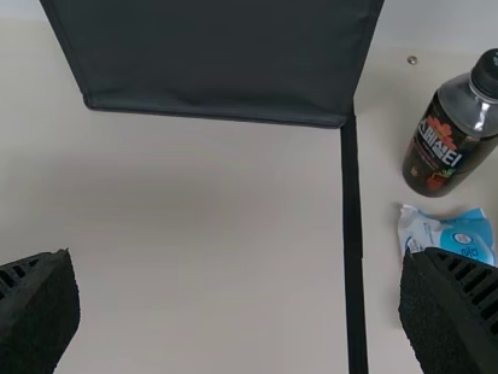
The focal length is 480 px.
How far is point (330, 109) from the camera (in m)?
0.515
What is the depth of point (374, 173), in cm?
51.7
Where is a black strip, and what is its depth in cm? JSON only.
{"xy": [351, 191], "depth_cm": 50.5}
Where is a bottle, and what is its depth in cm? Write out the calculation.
Pixel: (472, 111)
Opposite edges: (435, 94), (493, 147)
Apparent span = √((493 - 435)² + (147 - 94)²) = 79 px
Actual span ≈ 6.9 cm
Distance from the camera = focal length · actual span / apparent span = 480 · 6.9 / 79 = 41.9 cm
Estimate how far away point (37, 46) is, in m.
0.551
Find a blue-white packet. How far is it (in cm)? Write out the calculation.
Pixel: (463, 233)
Opposite edges: (397, 232), (493, 237)
Apparent span = √((493 - 397)² + (237 - 232)²) = 96 px
Actual span ≈ 8.7 cm
Distance from the camera = focal length · actual span / apparent span = 480 · 8.7 / 96 = 43.5 cm
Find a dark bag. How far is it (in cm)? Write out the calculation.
Pixel: (215, 30)
Opposite edges: (57, 34), (371, 34)
Apparent span = 371 - 57 = 314 px
Actual span ≈ 28.5 cm
Distance from the camera = focal length · actual span / apparent span = 480 · 28.5 / 314 = 43.6 cm
